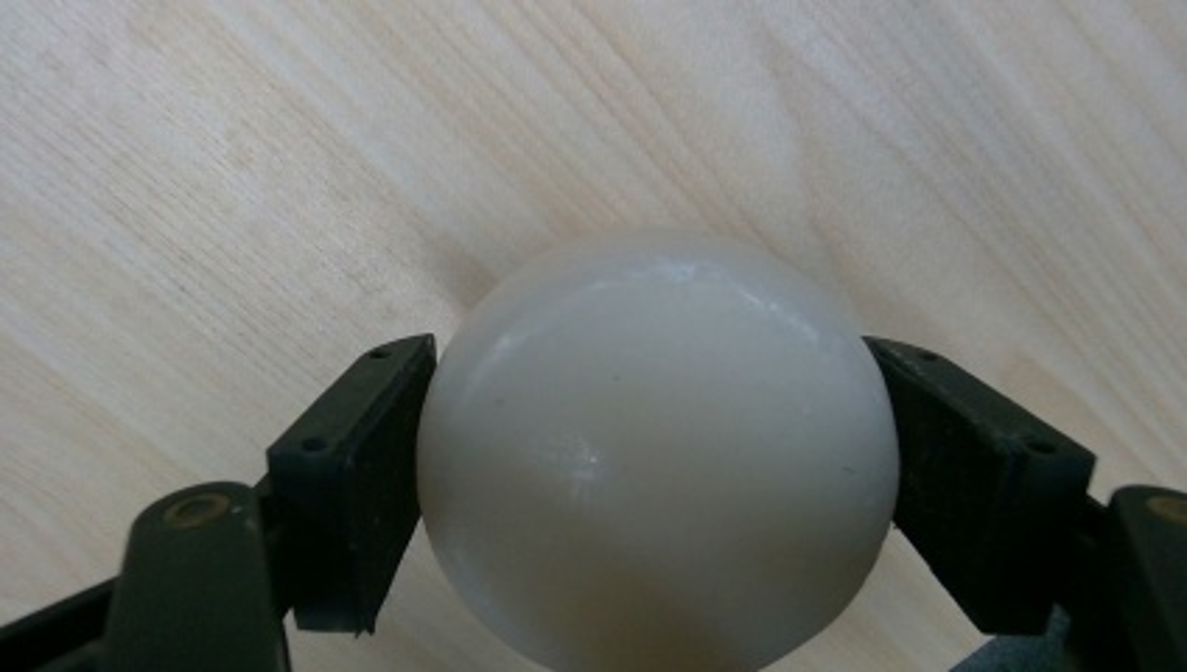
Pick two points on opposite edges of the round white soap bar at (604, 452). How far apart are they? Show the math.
Physical size ≈ 6.4 cm
Endpoints: (418, 452), (894, 452)
Size in the image = 894 − 418 = 476 px
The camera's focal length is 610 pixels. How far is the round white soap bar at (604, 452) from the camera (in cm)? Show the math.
Depth = focal length × physical size ÷ size in the image = 610 × 6.4 ÷ 476 = 8.2 cm
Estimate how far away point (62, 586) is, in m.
0.148
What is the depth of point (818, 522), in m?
0.078
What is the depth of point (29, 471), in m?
0.138
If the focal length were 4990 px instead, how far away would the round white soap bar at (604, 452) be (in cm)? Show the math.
Depth = focal length × physical size ÷ size in the image = 4990 × 6.4 ÷ 476 = 67.1 cm
